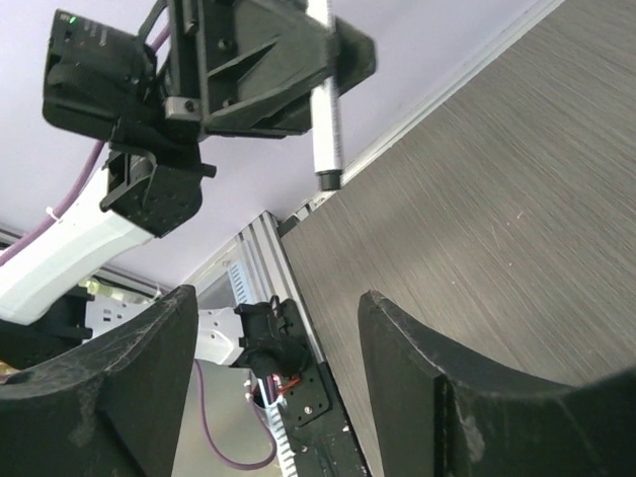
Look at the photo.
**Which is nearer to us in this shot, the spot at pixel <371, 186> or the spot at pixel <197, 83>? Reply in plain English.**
Between the spot at pixel <371, 186> and the spot at pixel <197, 83>, the lens is nearest to the spot at pixel <197, 83>.

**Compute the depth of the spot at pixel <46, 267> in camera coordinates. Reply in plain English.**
In this image, the depth of the spot at pixel <46, 267> is roughly 0.362 meters.

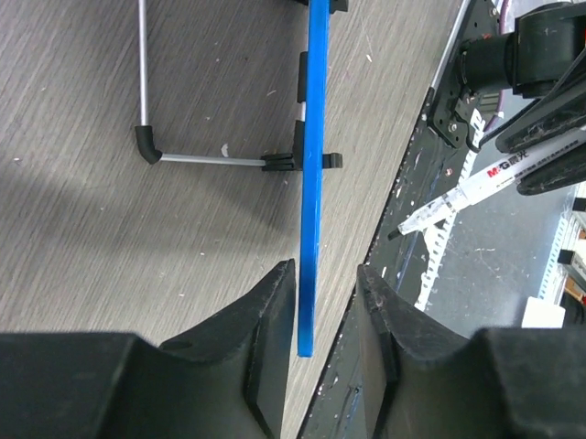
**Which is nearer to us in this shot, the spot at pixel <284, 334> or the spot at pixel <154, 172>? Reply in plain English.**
Between the spot at pixel <284, 334> and the spot at pixel <154, 172>, the lens is nearest to the spot at pixel <284, 334>.

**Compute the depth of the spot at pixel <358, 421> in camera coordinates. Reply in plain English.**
In this image, the depth of the spot at pixel <358, 421> is roughly 0.443 meters.

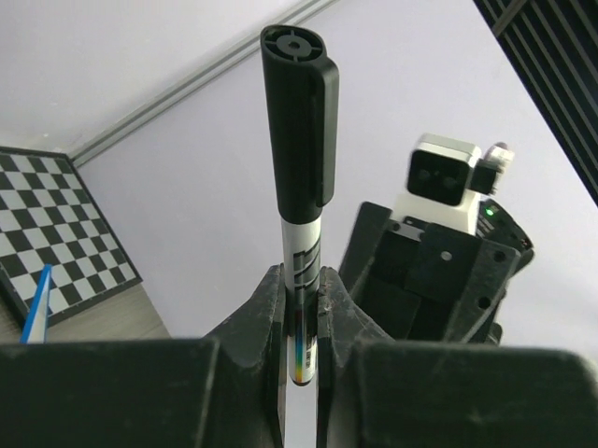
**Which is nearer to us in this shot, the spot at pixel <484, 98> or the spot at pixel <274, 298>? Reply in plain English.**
Between the spot at pixel <484, 98> and the spot at pixel <274, 298>, the lens is nearest to the spot at pixel <274, 298>.

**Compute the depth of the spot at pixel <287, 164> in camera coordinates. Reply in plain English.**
In this image, the depth of the spot at pixel <287, 164> is roughly 0.086 meters.

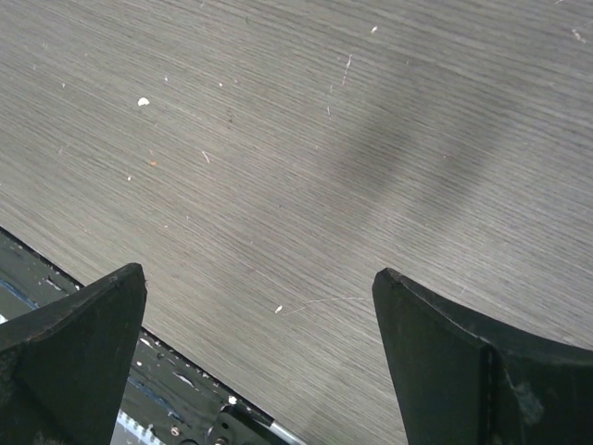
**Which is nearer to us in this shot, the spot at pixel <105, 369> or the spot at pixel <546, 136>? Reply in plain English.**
Between the spot at pixel <105, 369> and the spot at pixel <546, 136>, the lens is nearest to the spot at pixel <105, 369>.

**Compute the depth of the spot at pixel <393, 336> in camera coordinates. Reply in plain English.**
In this image, the depth of the spot at pixel <393, 336> is roughly 0.130 meters.

